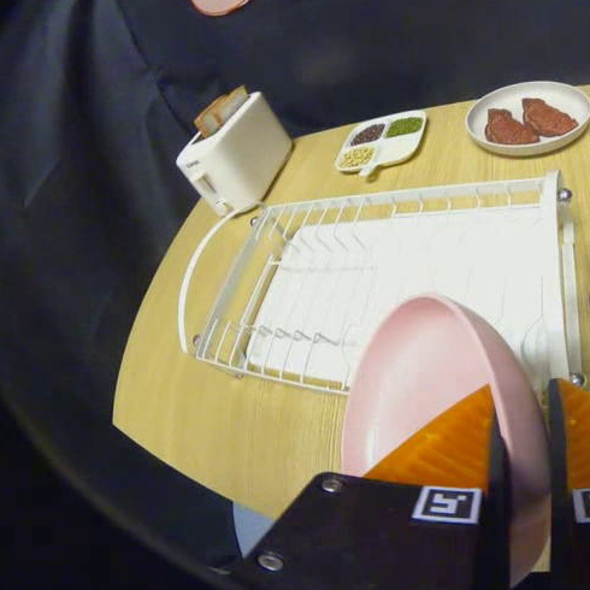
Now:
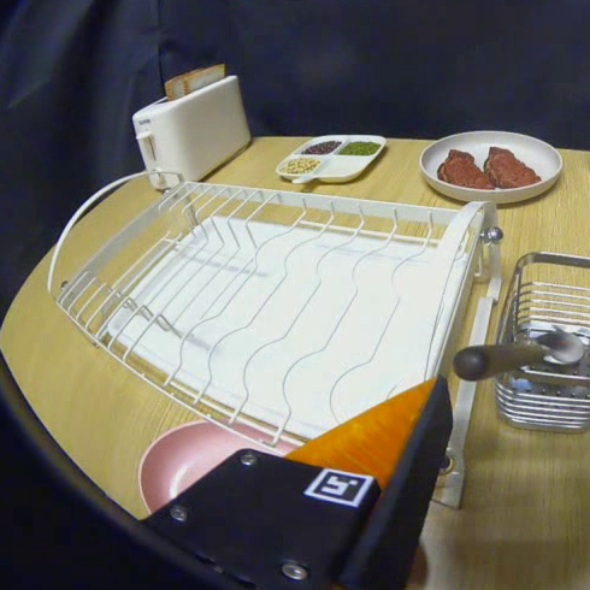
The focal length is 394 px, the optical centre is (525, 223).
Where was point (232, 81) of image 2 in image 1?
[258, 97]
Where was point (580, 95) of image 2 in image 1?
[586, 33]
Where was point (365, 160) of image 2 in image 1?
[415, 137]
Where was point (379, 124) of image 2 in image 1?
[410, 98]
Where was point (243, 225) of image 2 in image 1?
[342, 229]
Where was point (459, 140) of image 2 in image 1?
[493, 98]
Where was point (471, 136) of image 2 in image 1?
[503, 92]
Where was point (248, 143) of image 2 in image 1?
[292, 147]
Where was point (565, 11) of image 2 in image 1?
out of view
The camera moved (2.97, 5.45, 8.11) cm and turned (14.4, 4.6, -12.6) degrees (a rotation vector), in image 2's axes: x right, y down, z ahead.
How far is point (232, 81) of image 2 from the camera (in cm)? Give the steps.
Same point in image 1: (258, 97)
Lens distortion: too large to triangulate
Depth ~ 48.2 cm
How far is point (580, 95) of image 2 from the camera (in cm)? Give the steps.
Same point in image 1: (586, 33)
Lens distortion: too large to triangulate
Depth ~ 61.3 cm
